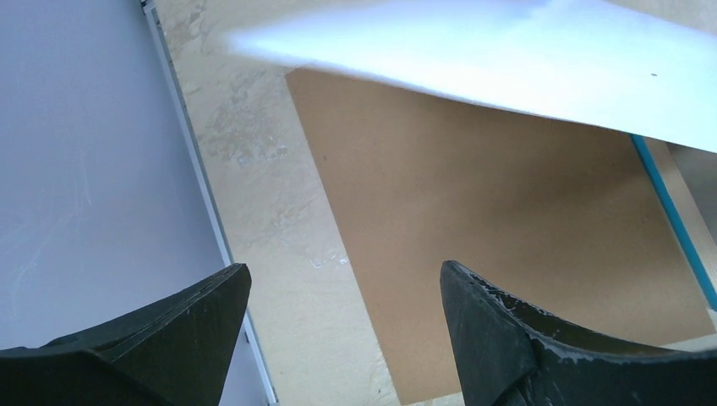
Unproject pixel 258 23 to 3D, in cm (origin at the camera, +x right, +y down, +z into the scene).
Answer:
(-13.3, -23.0, 45.3)

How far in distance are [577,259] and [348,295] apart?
242mm

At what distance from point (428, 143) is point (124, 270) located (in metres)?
0.35

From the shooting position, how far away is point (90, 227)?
35.7 centimetres

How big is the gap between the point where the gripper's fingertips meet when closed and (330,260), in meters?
0.28

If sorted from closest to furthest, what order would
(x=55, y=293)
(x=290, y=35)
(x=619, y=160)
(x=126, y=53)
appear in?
(x=55, y=293) < (x=619, y=160) < (x=290, y=35) < (x=126, y=53)

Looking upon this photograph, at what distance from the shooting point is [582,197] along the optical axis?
34.9 centimetres

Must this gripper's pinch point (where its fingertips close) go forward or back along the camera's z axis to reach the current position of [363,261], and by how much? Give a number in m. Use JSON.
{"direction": "forward", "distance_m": 0.266}

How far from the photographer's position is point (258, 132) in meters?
0.45

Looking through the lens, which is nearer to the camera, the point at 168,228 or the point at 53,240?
the point at 53,240

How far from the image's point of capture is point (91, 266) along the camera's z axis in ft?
1.13

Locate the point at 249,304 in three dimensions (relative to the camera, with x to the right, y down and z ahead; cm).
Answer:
(-14.4, 12.4, 45.8)

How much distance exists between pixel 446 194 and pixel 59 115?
40.9 cm

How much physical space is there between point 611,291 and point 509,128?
0.18 meters

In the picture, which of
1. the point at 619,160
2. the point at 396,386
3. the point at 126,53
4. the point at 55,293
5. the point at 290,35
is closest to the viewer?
the point at 55,293

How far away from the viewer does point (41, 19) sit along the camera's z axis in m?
0.39

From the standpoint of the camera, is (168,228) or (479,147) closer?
(479,147)

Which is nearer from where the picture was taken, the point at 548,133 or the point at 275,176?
the point at 548,133

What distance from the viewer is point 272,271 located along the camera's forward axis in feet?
1.47

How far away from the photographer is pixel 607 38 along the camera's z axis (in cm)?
34.3

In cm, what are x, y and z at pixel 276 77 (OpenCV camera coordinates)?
(-10.8, -15.9, 44.6)

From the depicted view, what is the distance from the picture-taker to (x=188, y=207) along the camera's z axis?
49.1cm

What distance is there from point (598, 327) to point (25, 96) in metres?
0.59

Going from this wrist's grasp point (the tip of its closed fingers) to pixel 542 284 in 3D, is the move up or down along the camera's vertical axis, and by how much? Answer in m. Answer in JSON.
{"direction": "down", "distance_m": 0.053}

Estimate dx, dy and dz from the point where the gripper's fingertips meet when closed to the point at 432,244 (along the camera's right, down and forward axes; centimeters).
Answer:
(8.1, 1.5, 24.3)

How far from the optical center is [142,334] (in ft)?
0.25

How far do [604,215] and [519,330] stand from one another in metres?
0.33
